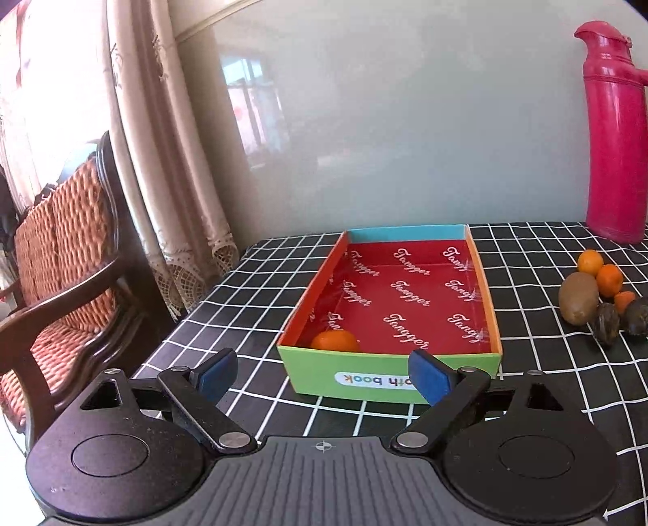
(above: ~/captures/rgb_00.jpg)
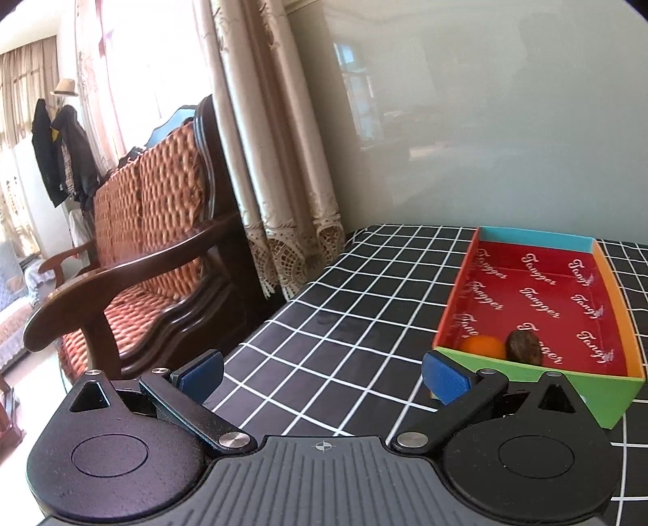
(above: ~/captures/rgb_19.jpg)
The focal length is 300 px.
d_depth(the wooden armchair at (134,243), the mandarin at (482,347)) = 86 cm
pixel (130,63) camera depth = 109 cm
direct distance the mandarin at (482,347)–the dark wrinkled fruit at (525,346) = 4 cm
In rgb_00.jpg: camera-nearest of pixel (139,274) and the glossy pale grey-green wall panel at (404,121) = the glossy pale grey-green wall panel at (404,121)
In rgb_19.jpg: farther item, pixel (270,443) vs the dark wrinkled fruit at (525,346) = the dark wrinkled fruit at (525,346)
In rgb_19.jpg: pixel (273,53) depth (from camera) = 51 cm
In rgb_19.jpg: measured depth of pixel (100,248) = 153 cm
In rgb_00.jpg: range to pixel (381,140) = 51 cm
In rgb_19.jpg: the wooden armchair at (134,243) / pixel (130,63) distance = 102 cm
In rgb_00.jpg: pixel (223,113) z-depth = 58 cm
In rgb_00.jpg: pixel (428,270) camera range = 39 cm
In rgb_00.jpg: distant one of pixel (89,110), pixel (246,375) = pixel (89,110)
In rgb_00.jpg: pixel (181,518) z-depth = 3 cm
